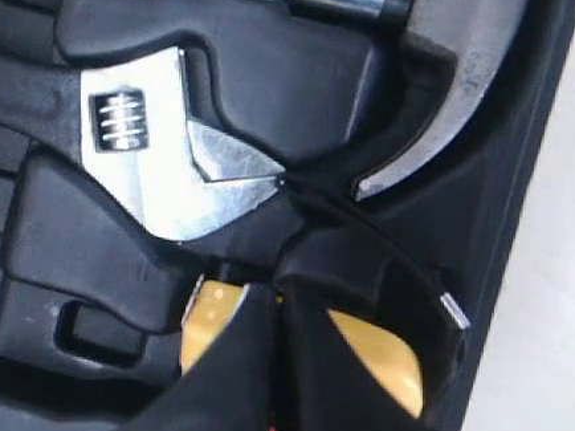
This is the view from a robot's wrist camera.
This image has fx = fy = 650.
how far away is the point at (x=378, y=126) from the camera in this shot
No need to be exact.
Somewhere near 0.17 m.
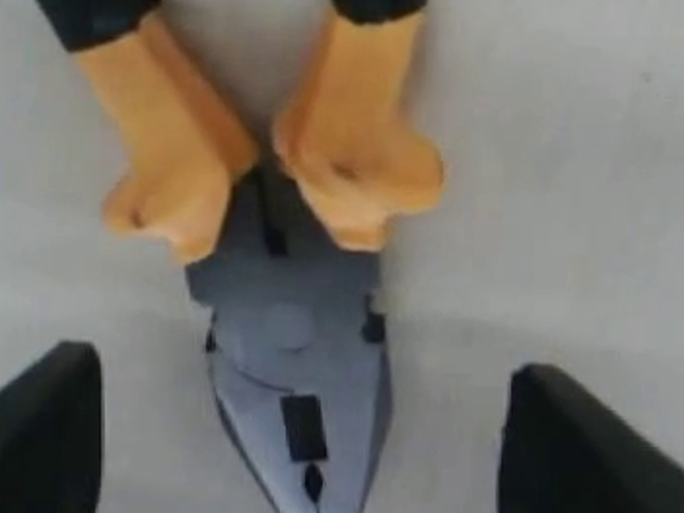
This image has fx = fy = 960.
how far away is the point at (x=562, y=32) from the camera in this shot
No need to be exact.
Somewhere near 0.13 m.
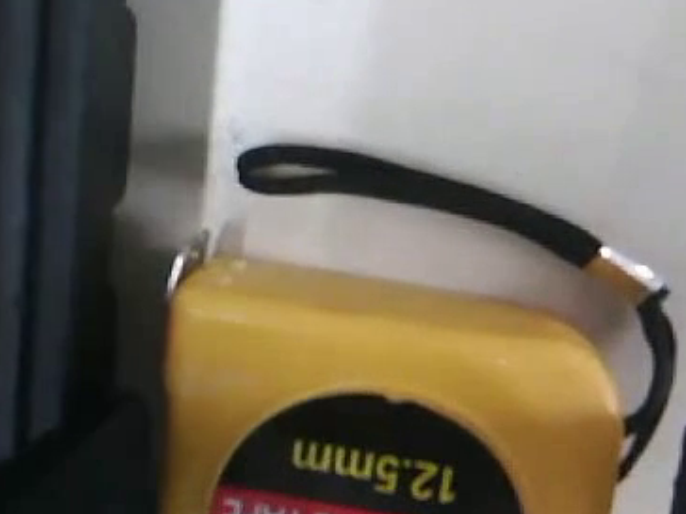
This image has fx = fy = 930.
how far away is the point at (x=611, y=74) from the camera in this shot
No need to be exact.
Somewhere near 0.12 m.
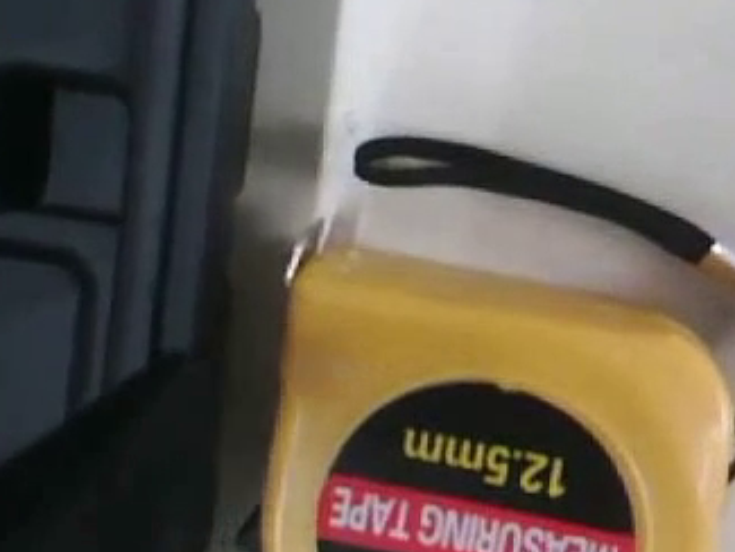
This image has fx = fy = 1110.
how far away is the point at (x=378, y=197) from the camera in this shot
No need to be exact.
Somewhere near 0.16 m.
